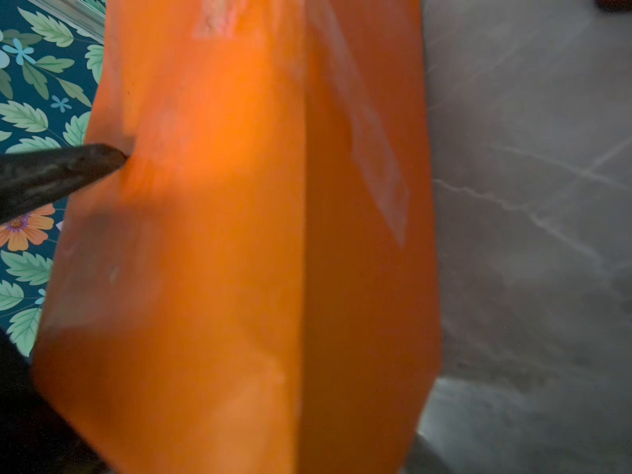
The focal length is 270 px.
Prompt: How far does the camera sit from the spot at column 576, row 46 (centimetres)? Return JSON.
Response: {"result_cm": 7.1}

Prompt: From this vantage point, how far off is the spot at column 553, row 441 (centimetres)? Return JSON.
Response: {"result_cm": 6.3}

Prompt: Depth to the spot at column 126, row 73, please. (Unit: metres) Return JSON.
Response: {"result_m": 0.111}

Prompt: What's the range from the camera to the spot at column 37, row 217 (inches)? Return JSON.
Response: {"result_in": 20.2}

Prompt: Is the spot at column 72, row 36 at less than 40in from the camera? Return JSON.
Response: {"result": true}

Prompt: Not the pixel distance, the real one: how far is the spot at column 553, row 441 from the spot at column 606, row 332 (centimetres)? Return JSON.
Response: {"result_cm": 2.8}

